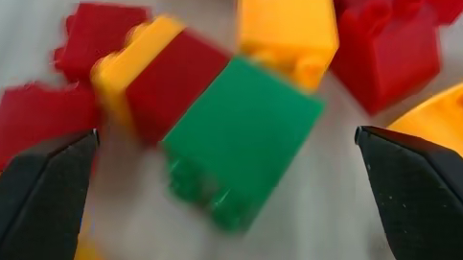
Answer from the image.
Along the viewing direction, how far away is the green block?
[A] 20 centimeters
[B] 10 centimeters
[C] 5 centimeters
[B] 10 centimeters
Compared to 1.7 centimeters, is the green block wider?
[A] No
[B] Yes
[B] Yes
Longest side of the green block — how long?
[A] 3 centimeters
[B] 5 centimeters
[B] 5 centimeters
